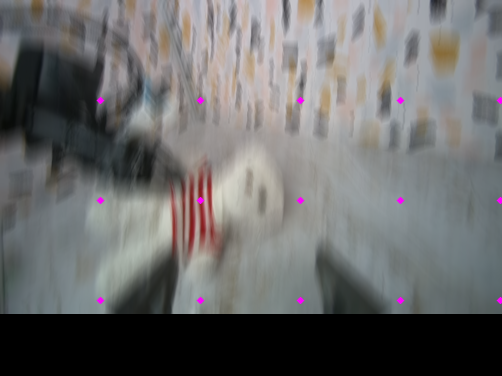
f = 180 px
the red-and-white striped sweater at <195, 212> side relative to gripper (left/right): Left
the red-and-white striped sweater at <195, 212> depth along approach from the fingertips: 6 inches
